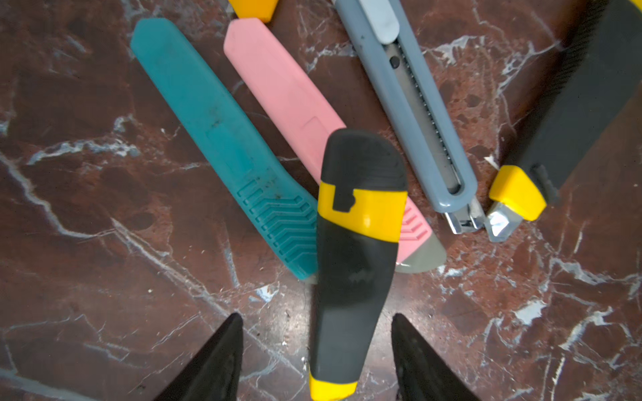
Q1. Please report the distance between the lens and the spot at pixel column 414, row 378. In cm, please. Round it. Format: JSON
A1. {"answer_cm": 7}

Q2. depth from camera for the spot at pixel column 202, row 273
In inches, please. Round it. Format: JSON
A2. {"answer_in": 5}

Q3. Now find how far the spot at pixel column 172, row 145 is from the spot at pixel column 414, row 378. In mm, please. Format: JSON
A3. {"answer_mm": 145}

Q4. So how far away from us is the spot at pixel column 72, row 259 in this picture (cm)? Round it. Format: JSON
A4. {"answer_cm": 12}

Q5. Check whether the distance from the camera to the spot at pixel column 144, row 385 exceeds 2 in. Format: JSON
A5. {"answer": true}

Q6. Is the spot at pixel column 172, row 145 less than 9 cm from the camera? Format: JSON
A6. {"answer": false}

